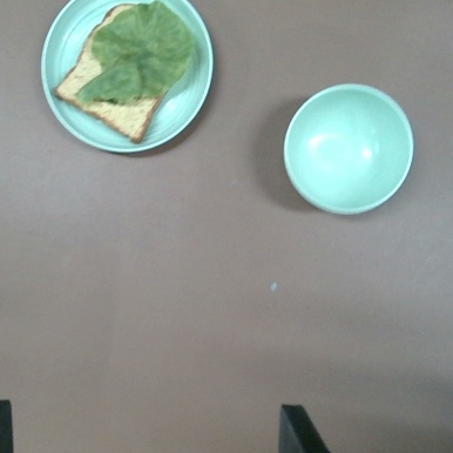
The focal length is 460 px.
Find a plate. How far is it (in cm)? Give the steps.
Position in the image: (89, 6)
Edge pixels: (41, 65), (213, 65)
Size in pixels = 213 − 41 = 172 px
True size ≈ 20.0 cm
Depth = focal length × true size ÷ size in pixels = 460 × 20.0 ÷ 172 = 53.5 cm
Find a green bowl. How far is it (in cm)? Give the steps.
Position in the image: (350, 140)
Edge pixels: (348, 85), (348, 214)
Size in pixels = 214 − 85 = 129 px
True size ≈ 13.9 cm
Depth = focal length × true size ÷ size in pixels = 460 × 13.9 ÷ 129 = 49.6 cm
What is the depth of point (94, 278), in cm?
56.3
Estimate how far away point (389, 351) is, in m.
0.542
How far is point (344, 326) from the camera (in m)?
0.544
